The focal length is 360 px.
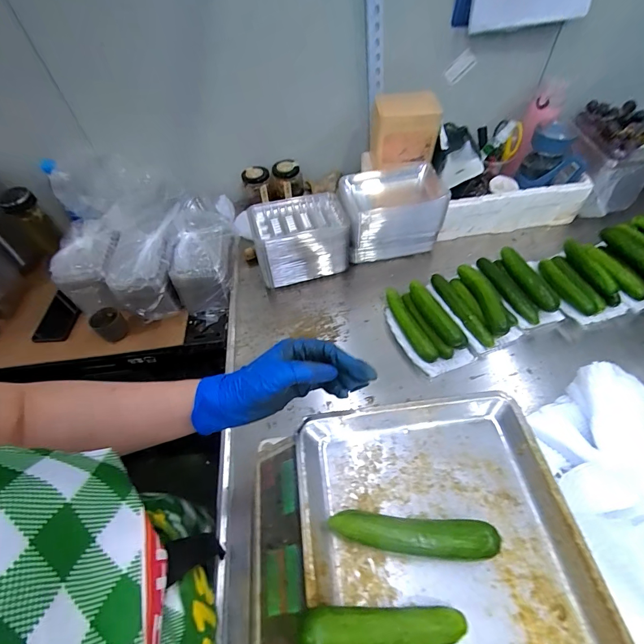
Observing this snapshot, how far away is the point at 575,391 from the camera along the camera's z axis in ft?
1.771

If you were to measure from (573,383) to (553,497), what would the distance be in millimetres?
270

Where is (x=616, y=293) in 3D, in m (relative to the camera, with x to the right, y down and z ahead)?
(0.532, -0.052, 0.656)

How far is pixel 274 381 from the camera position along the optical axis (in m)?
0.332

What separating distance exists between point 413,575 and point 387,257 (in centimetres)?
60.6

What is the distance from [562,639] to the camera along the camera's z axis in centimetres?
28.9

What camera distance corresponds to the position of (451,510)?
350 mm

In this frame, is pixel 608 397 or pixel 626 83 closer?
pixel 608 397

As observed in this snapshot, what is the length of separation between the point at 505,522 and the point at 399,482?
10.1cm

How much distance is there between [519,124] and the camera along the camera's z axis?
2.608 ft

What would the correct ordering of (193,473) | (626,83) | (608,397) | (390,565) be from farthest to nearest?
(193,473), (626,83), (608,397), (390,565)

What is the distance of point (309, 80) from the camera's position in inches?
28.43

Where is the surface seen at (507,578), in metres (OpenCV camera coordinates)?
(0.161, 0.222, 0.314)

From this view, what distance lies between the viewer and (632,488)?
1.387ft

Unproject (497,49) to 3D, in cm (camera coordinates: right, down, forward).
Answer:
(36.6, -56.9, 75.8)

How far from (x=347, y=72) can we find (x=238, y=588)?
939 millimetres

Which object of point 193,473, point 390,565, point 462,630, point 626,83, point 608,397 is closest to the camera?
point 462,630

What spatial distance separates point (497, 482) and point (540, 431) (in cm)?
19.8

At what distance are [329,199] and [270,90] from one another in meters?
0.232

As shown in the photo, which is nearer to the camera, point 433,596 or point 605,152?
point 433,596

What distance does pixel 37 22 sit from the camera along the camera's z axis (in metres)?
0.600

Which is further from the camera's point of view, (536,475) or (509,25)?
(509,25)

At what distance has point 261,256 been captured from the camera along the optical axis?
0.704m
